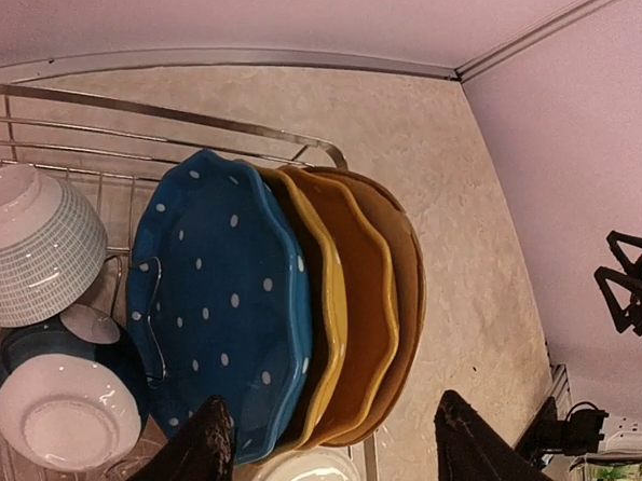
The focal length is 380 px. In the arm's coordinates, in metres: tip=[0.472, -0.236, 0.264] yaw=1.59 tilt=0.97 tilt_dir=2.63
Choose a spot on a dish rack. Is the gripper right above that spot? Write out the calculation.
Dish rack: pixel (119, 167)
Going straight down, the gripper lands at: (171, 370)
Gap right in the image: about -0.054 m
Gap up in the image: about 0.170 m
Image right, in the arm's axes = (cos(yaw), sin(yaw)) = (cos(1.59), sin(1.59)) = (-0.019, 1.000)
Image up, in the arm's axes = (-sin(yaw), cos(yaw)) = (-1.000, -0.019)
Move = gap right * image right + gap up * image up = -0.054 * (-0.019, 1.000) + 0.170 * (-1.000, -0.019) = (-0.169, -0.057) m
New position = tip + move = (0.472, -0.236) + (-0.169, -0.057) = (0.303, -0.293) m
Distance to move = sqrt((-0.169)^2 + (-0.057)^2) = 0.178 m
Lined up (within 0.02 m)? 0.178 >= 0.02, so no
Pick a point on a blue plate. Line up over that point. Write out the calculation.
Blue plate: pixel (220, 325)
Going straight down, the gripper lands at: (171, 370)
Gap right in the image: about 0.015 m
Gap up in the image: about 0.031 m
Image right, in the arm's axes = (cos(yaw), sin(yaw)) = (cos(1.59), sin(1.59)) = (-0.019, 1.000)
Image up, in the arm's axes = (-sin(yaw), cos(yaw)) = (-1.000, -0.019)
Move = gap right * image right + gap up * image up = 0.015 * (-0.019, 1.000) + 0.031 * (-1.000, -0.019) = (-0.031, 0.014) m
New position = tip + move = (0.472, -0.236) + (-0.031, 0.014) = (0.441, -0.222) m
Distance to move = sqrt((-0.031)^2 + 0.014^2) = 0.034 m
Lined up before moving (within 0.02 m)? 0.034 >= 0.02, so no
